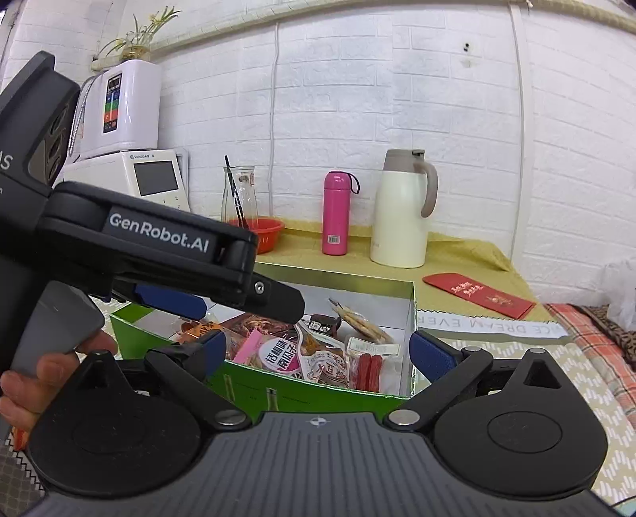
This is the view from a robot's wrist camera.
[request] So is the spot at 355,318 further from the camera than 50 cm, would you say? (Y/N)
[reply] N.
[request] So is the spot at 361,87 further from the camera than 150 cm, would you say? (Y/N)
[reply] N.
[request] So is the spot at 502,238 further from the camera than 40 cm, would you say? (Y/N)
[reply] Y.
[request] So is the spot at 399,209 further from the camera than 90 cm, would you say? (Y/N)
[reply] N.
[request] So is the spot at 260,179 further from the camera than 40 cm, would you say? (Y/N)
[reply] Y.
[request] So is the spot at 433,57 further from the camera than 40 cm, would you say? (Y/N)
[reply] Y.
